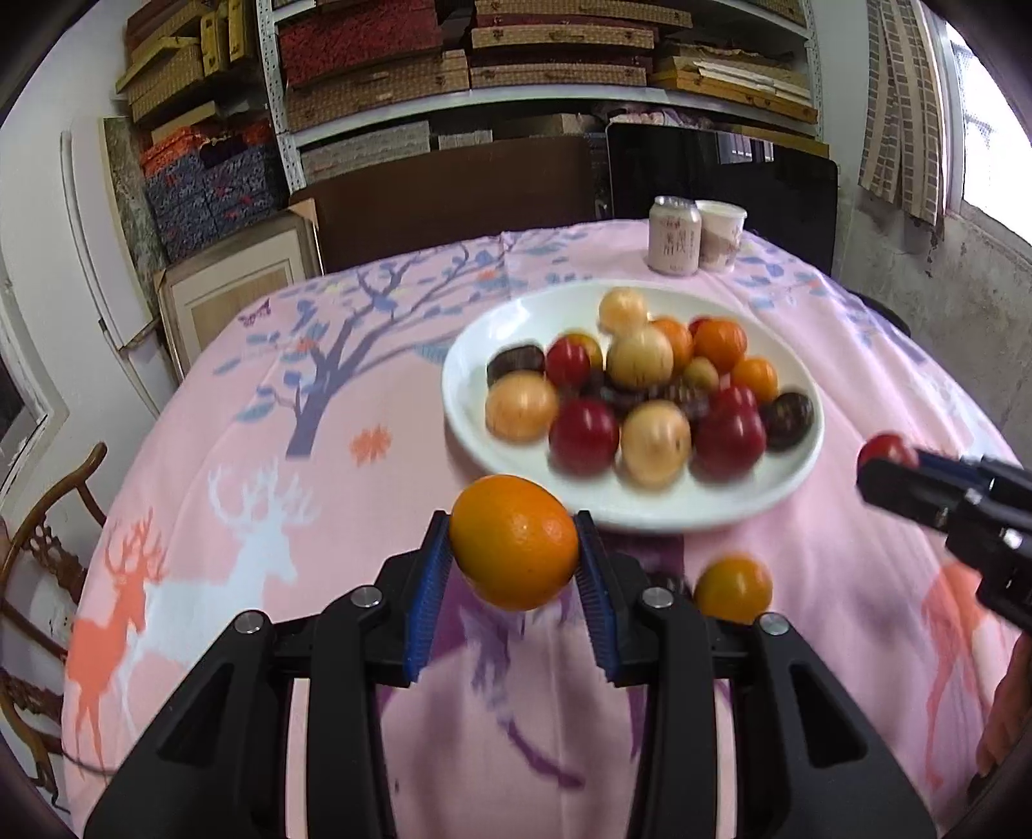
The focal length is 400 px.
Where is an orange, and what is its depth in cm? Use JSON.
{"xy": [514, 537], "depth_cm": 9.7}
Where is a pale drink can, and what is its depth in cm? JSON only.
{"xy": [675, 219], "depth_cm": 38.1}
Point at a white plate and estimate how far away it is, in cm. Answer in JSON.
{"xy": [775, 485], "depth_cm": 17.1}
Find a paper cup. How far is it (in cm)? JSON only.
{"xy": [722, 219], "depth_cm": 38.4}
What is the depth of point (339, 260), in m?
1.02
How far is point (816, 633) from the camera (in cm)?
13.0
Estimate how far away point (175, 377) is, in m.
1.04
